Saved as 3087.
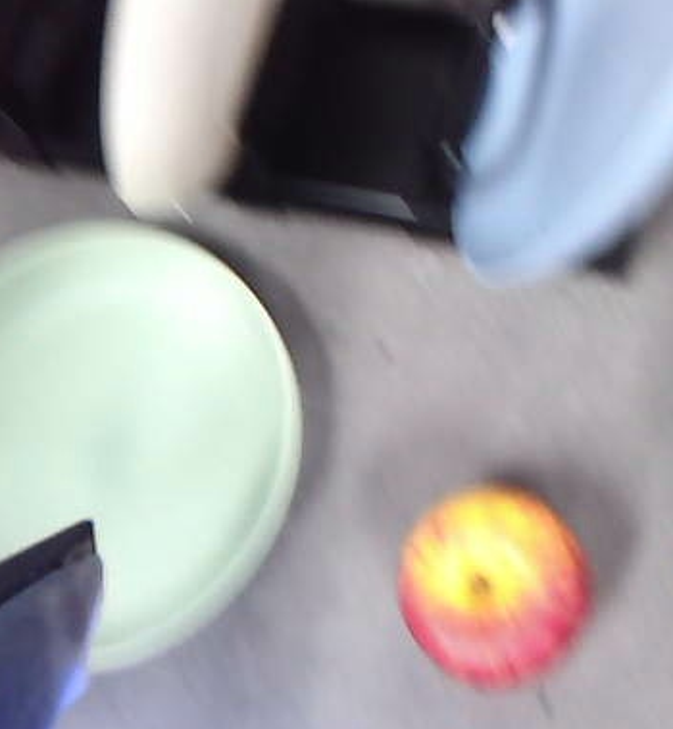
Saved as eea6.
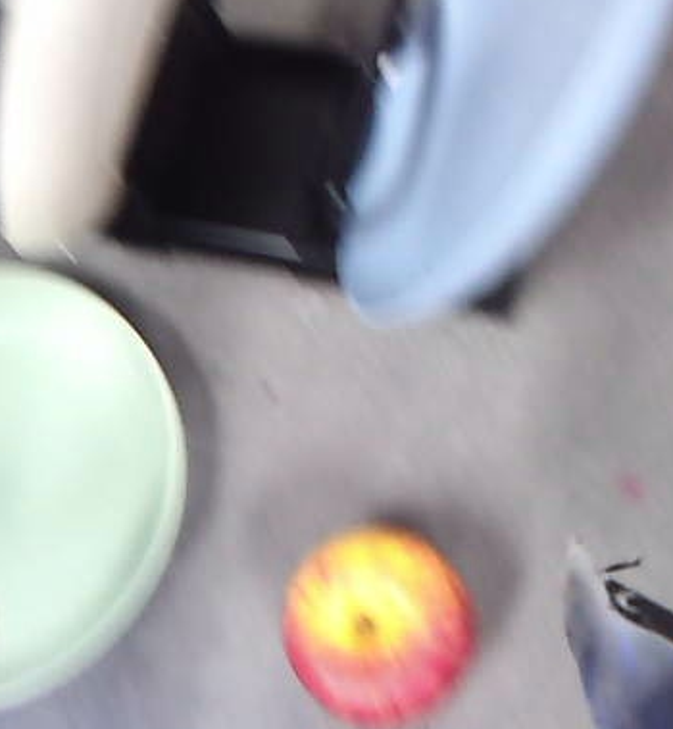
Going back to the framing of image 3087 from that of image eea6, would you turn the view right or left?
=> left
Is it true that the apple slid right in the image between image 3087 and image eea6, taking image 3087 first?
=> no
